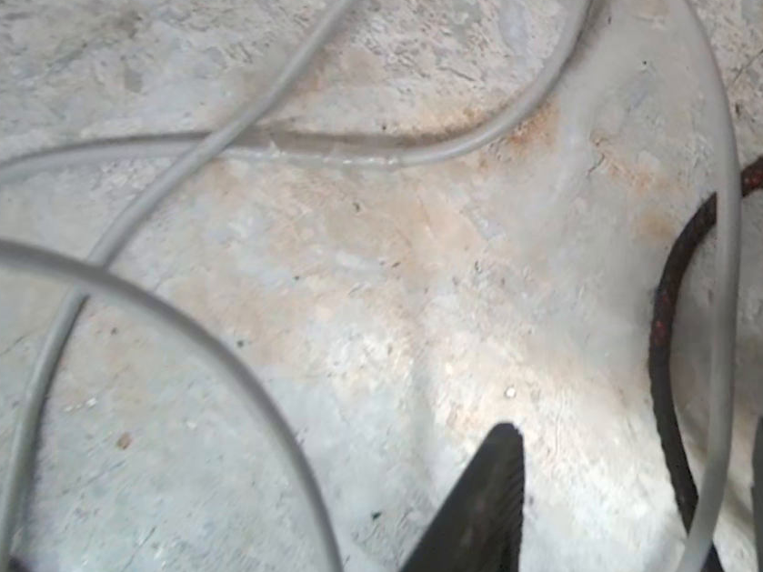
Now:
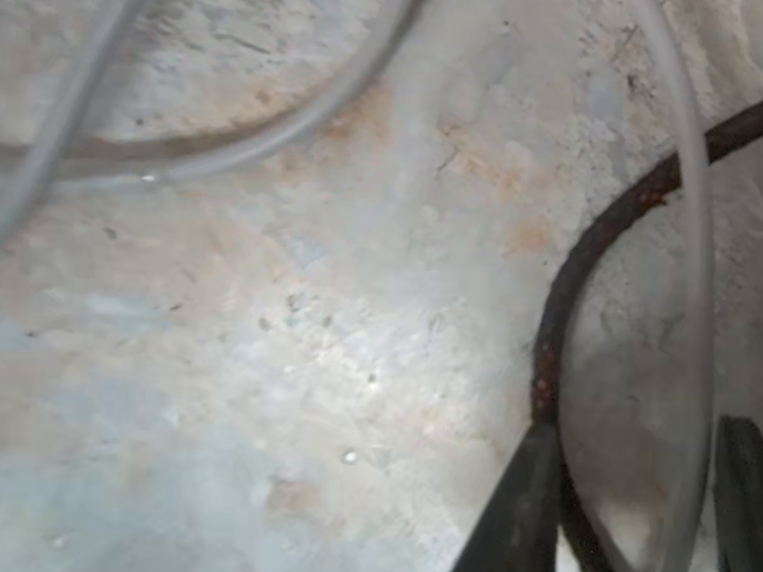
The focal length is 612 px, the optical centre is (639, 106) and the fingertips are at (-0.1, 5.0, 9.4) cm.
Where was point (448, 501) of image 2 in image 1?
[583, 435]
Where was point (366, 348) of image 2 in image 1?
[528, 306]
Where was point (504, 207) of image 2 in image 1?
[636, 202]
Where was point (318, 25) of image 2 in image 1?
[510, 61]
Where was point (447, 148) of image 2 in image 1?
[597, 155]
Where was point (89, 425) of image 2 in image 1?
[329, 349]
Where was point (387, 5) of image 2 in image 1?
[559, 47]
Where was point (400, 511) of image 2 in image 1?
[545, 440]
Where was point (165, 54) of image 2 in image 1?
[405, 80]
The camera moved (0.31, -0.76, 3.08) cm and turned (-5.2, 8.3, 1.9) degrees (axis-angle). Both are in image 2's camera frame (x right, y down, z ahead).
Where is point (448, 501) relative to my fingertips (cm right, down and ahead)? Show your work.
In image 1: (583, 435)
Lens distortion: small
With the camera's turn undone = (583, 435) rotated by (5.2, -8.3, -1.9) degrees = (506, 376)
Shift in y = 376 − 501 = -125 px
Pixels from centre = 376 − 106 = 270 px
Depth = (focal length × move down − pixels from centre × move ahead) ÷ shift = (612 × (-0.76) − 270 × 3.08) ÷ (-125) = (-465.12 − 831.6) ÷ (-125) = -1296.72 ÷ (-125) = 10.4 cm
Right of the camera ≈ -3.2 cm
Down from the camera ≈ 6.2 cm
Offset = (right, down, depth) − fingertips = (-3.2, 6.2, 10.4) − (-0.1, 5.0, 9.4) = (-3.1, 1.2, 1.0) cm
Between the fingers? maybe
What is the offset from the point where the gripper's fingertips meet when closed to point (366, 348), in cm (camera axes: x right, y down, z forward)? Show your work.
In image 1: (528, 306)
Lens distortion: small
With the camera's turn undone = (528, 306) rotated by (5.2, -8.3, -1.9) degrees = (443, 257)
Shift in y = 257 − 348 = -91 px
Pixels from centre = 257 − 106 = 151 px
Depth = (focal length × move down − pixels from centre × move ahead) ÷ shift = (612 × (-0.76) − 151 × 3.08) ÷ (-91) = (-465.12 − 465.08) ÷ (-91) = -930.2 ÷ (-91) = 10.2 cm
Right of the camera ≈ -4.5 cm
Down from the camera ≈ 3.7 cm
Offset = (right, down, depth) − fingertips = (-4.5, 3.7, 10.2) − (-0.1, 5.0, 9.4) = (-4.4, -1.3, 0.8) cm
Between the fingers? maybe
